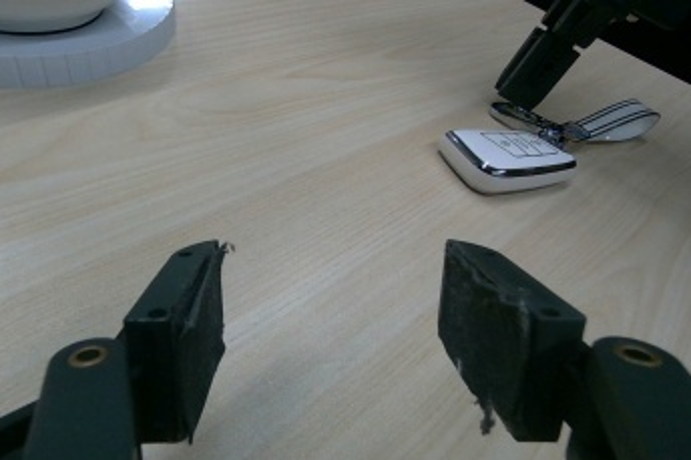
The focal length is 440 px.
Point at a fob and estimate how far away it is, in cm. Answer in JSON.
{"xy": [503, 161], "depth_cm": 21.4}
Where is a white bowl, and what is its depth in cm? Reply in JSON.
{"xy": [59, 19], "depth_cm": 20.0}
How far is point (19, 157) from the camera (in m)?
0.172
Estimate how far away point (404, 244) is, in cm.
18.6
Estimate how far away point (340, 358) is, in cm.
14.4
